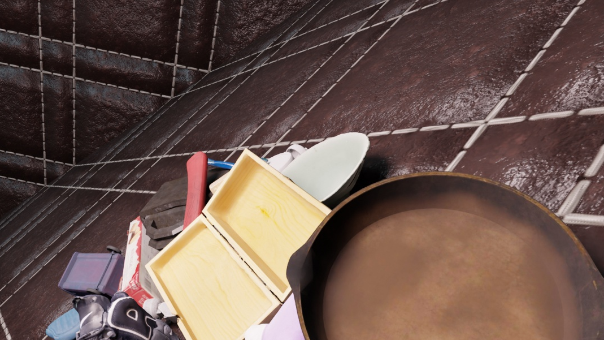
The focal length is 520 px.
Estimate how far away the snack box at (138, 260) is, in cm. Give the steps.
Edges: (136, 217), (142, 304)
True size ≈ 16.5 cm
Apparent size = √((142 − 136)² + (304 − 217)²) = 87 px
Distance from the camera = focal length × true size ÷ apparent size = 520 × 16.5 ÷ 87 = 98.6 cm
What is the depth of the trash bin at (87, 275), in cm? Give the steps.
Edges: (63, 273), (122, 273)
True size ≈ 11.8 cm
Apparent size = 122 − 63 = 59 px
Distance from the camera = focal length × true size ÷ apparent size = 520 × 11.8 ÷ 59 = 104.0 cm
